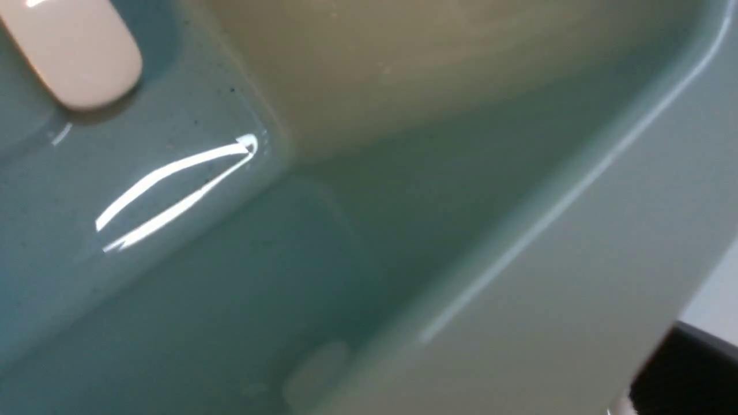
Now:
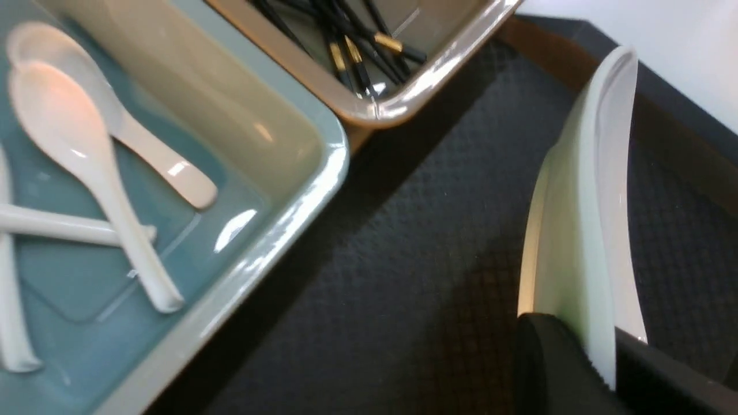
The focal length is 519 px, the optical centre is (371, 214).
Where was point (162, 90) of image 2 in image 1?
out of view
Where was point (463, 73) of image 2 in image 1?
out of view
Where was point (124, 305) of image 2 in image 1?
out of view
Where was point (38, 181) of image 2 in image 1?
out of view
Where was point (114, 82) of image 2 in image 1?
out of view
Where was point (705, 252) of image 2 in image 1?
out of view
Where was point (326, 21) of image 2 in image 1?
out of view
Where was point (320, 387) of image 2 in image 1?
out of view
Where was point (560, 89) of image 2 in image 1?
out of view
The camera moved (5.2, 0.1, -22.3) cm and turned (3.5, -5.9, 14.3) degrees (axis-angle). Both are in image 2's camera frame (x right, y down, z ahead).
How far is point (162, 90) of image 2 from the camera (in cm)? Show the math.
In image 1: out of view, so can't triangulate
Estimated depth ≈ 34.1 cm
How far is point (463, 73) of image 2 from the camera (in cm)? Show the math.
In image 1: out of view, so can't triangulate
Estimated depth ≈ 38.2 cm
